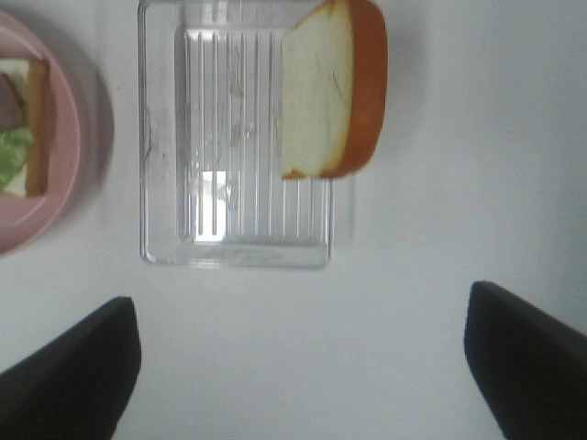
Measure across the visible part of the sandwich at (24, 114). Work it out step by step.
True span ≈ 10.3 cm
Endpoints: (24, 59), (24, 196)
Span in the image = 196 - 59 = 137 px
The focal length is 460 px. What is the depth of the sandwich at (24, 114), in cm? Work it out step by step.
Distance = focal length * true span / span in the image = 460 * 10.3 / 137 = 34.6 cm
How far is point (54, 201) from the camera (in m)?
0.368
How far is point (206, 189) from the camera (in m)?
0.364
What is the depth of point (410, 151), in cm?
34.8
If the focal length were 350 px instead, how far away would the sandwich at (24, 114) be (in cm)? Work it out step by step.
Distance = focal length * true span / span in the image = 350 * 10.3 / 137 = 26.3 cm
